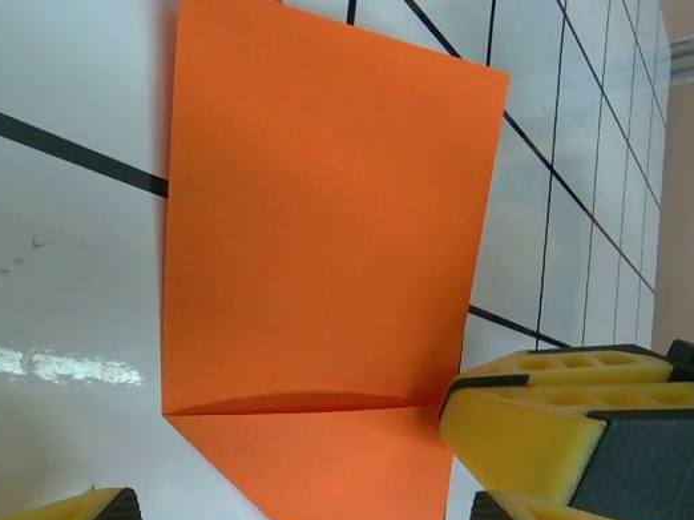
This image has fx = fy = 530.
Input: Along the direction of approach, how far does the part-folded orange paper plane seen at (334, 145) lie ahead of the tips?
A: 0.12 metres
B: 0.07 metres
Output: B
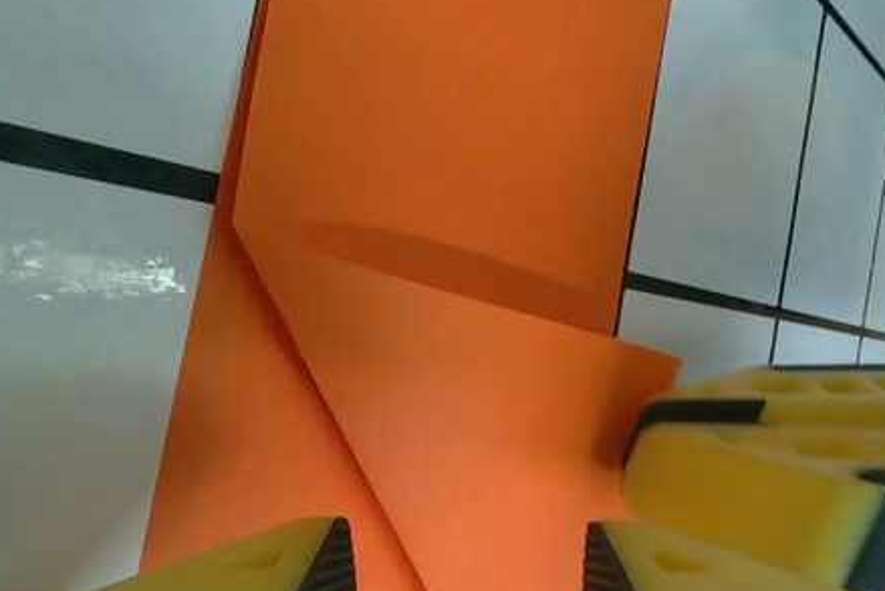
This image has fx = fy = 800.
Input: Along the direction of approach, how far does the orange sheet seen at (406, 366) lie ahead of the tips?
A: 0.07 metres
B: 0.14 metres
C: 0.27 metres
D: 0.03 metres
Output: D
